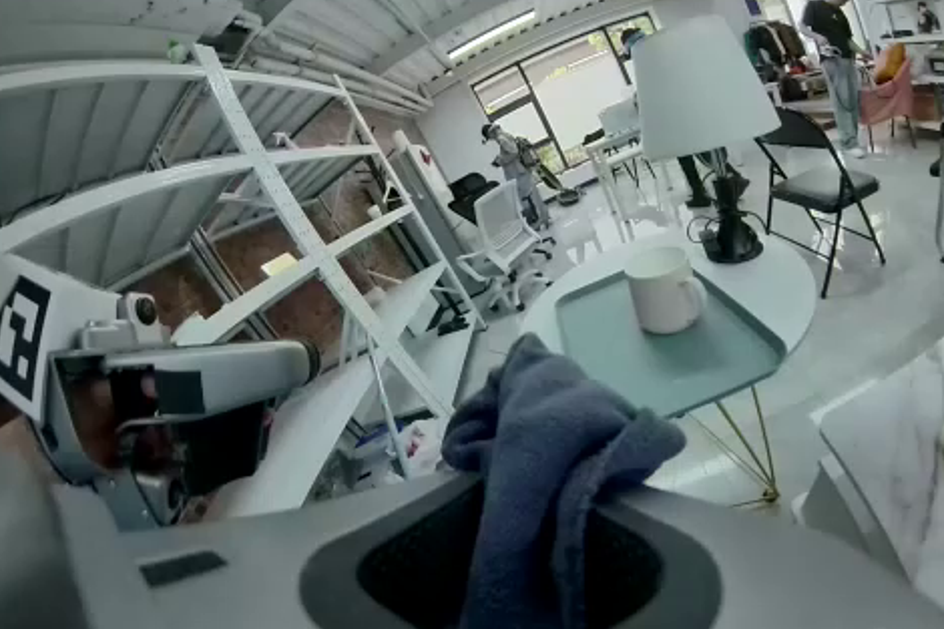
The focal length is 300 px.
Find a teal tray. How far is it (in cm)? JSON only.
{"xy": [726, 354], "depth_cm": 29.6}
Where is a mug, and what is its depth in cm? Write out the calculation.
Position in the image: (667, 296)
Opposite edges: (631, 300), (697, 281)
Size in the image = √((697 - 631)² + (300 - 281)²) = 69 px
True size ≈ 8.3 cm
Distance = focal length × true size / size in the image = 300 × 8.3 / 69 = 36.1 cm
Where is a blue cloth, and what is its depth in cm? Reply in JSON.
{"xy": [551, 439], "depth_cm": 8.7}
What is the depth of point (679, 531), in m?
0.05
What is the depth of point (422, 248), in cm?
228.5
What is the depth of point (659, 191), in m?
2.96
